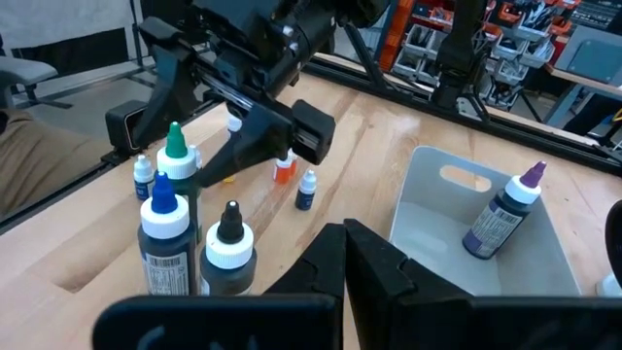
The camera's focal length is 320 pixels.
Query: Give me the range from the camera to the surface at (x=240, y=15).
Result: 7.9 in
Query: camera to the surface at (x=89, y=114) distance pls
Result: 72.3 in
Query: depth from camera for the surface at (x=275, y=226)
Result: 12.9 in
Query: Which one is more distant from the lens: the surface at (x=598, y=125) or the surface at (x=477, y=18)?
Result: The surface at (x=598, y=125)
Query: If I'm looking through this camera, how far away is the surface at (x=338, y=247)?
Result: 3.2 in
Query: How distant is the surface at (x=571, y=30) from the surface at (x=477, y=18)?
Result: 69.7 in
